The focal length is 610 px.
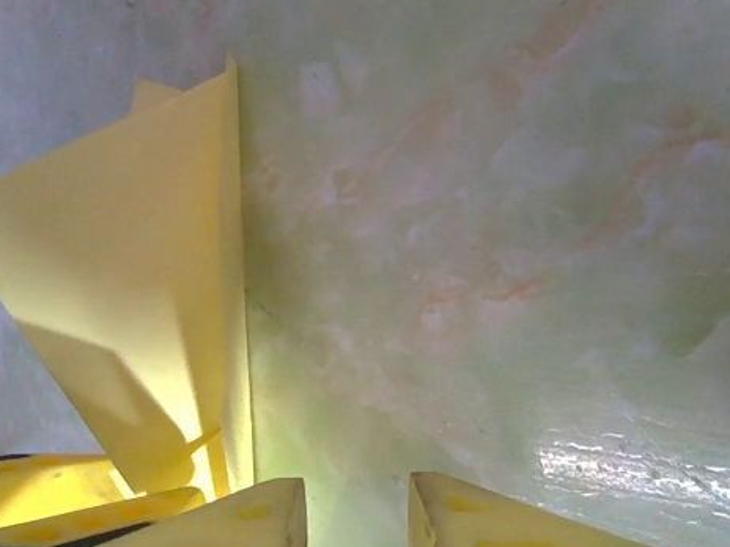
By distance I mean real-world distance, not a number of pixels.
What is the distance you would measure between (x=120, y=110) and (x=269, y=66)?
0.09 metres

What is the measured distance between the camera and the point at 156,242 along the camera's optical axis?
0.18m

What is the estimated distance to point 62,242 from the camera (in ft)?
0.57

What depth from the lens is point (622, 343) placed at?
4.53 inches

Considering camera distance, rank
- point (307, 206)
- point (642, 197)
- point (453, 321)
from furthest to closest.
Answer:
point (307, 206) → point (453, 321) → point (642, 197)

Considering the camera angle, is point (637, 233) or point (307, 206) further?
point (307, 206)

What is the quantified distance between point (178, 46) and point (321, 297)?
3.91 inches

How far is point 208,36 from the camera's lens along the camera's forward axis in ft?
0.61

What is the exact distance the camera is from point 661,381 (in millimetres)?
111

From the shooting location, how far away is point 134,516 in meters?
0.16

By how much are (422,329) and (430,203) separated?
1.20 inches

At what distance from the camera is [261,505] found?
0.08 meters

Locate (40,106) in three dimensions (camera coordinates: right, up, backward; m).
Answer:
(-0.158, 0.081, -0.290)

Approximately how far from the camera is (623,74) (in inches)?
4.19

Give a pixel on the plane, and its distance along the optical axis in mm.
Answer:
(137, 280), 176 mm

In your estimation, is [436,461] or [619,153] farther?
[436,461]

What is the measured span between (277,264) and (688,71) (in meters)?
0.12

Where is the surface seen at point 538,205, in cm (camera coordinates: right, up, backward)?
(3.4, 1.4, -12.2)
